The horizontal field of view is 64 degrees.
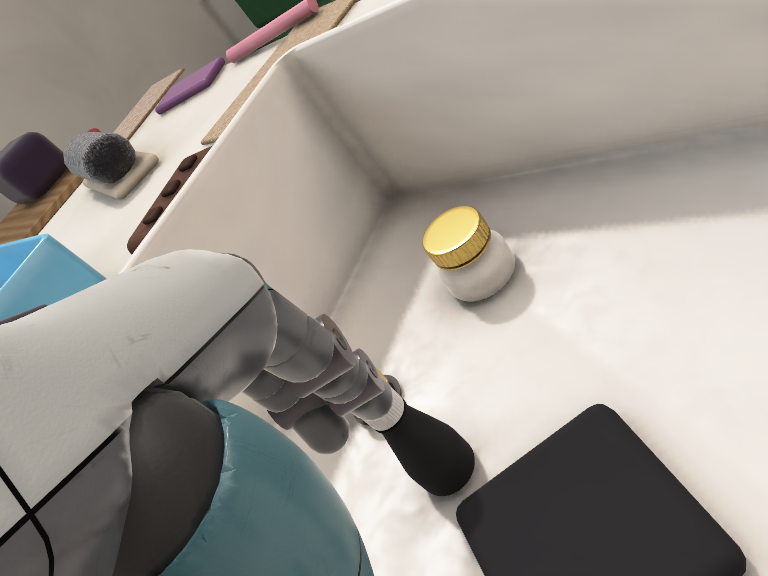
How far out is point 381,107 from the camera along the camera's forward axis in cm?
54.5

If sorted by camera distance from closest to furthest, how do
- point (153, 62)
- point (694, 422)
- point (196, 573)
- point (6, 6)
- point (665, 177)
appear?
1. point (196, 573)
2. point (694, 422)
3. point (665, 177)
4. point (6, 6)
5. point (153, 62)

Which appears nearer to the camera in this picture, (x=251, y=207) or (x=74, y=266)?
(x=251, y=207)

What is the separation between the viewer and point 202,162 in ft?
1.563

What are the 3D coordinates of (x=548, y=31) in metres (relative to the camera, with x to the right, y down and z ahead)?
(0.114, -0.178, 0.425)

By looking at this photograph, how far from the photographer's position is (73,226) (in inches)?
52.75

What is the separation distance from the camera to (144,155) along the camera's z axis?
1271mm

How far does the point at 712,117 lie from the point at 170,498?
456 mm

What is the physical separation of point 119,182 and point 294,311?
1.207 m

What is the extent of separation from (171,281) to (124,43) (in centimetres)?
334.8

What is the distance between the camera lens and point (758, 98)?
40.6 centimetres

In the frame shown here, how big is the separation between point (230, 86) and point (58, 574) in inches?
54.34

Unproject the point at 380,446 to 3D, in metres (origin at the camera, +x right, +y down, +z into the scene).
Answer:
(-0.002, 0.113, 0.438)

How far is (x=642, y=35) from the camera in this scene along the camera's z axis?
40.2 centimetres

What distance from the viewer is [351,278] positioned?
589 mm

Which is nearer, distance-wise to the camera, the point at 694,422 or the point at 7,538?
the point at 7,538

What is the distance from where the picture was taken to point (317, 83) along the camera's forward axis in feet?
1.810

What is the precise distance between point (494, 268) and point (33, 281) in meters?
0.695

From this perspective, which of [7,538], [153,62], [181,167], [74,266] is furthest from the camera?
[153,62]

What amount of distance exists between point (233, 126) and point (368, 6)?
755 millimetres

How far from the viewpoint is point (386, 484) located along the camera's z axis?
41.4 centimetres

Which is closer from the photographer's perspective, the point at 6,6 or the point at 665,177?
the point at 665,177

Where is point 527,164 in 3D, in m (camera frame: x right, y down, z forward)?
(0.125, -0.107, 0.534)
